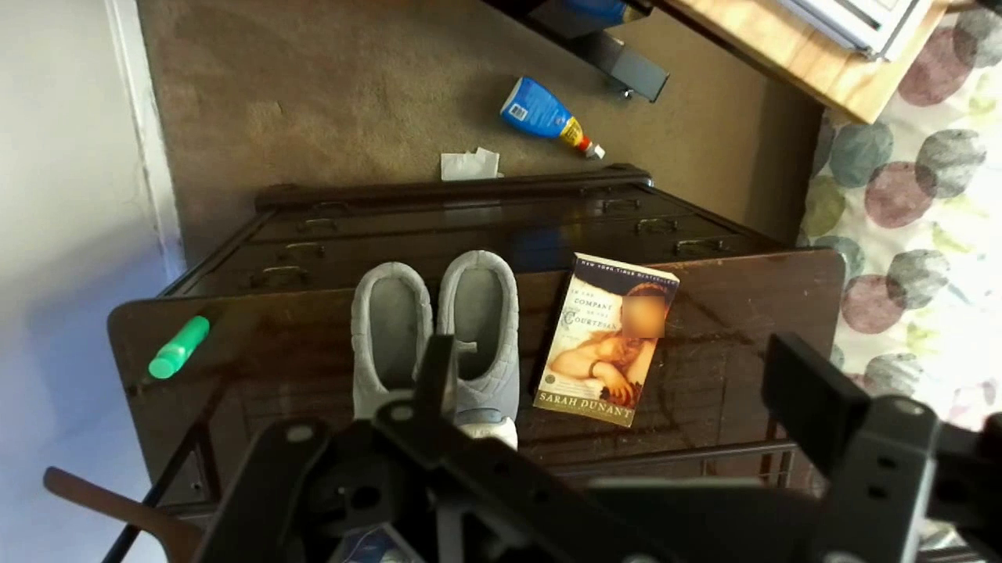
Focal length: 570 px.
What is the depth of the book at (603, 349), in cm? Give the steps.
Physical size ≈ 20.7 cm
Opposite edges: (585, 415), (628, 264)
Size in the image = √((628 − 585)² + (415 − 264)²) = 157 px
Distance = focal length × physical size / size in the image = 570 × 20.7 / 157 = 75.2 cm
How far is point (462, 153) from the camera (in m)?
1.40
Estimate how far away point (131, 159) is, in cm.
119.8
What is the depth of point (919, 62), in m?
1.16
